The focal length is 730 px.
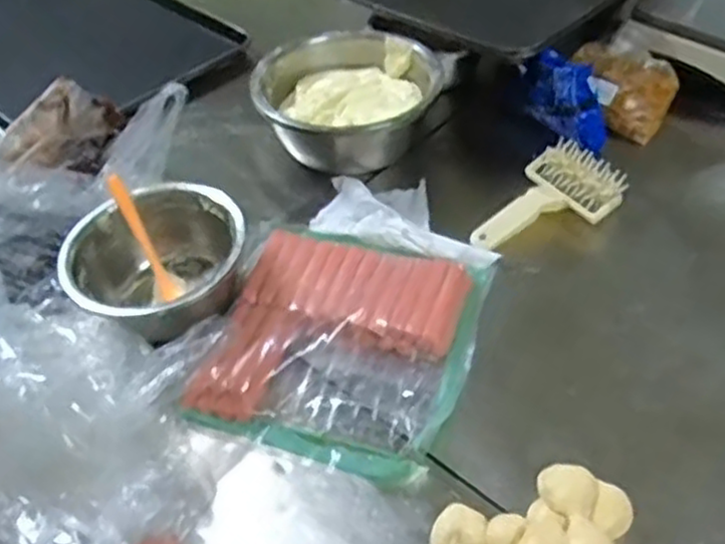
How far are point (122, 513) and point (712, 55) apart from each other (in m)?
0.939

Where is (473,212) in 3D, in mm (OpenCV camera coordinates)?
(174, -94, 1151)

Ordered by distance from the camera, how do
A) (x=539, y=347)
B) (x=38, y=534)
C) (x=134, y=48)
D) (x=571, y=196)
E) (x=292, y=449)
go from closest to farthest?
(x=38, y=534), (x=292, y=449), (x=539, y=347), (x=571, y=196), (x=134, y=48)

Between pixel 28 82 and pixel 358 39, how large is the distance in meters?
0.712

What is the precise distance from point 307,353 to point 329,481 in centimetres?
14.4

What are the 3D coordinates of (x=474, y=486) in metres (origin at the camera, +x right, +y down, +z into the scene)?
(0.103, 0.198, 0.677)

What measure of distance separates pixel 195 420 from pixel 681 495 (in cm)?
45.2

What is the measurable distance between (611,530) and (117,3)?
1.209m

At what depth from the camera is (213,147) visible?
102.6 centimetres

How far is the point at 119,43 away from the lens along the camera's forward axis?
1.339 metres

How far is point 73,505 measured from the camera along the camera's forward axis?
2.042 ft

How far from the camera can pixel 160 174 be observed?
95.2 centimetres

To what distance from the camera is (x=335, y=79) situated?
102.5 cm

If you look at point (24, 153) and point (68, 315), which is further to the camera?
point (24, 153)

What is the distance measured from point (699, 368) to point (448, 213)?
508mm

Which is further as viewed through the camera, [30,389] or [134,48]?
[134,48]

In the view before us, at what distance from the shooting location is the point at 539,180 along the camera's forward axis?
3.023 feet

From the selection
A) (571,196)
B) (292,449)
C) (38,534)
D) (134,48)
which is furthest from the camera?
(134,48)

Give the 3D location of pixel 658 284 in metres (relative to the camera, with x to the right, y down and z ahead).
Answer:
(0.329, 0.014, 0.817)

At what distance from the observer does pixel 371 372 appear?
748mm

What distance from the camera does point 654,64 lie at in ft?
3.334

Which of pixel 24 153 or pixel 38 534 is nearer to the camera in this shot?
pixel 38 534

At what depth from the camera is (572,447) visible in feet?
2.211
